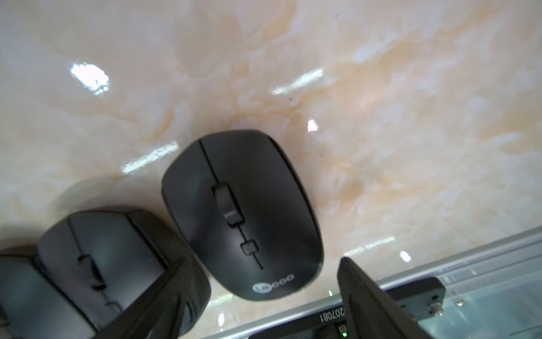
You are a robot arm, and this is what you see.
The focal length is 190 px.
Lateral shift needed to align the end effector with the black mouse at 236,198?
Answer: left by 11 millimeters
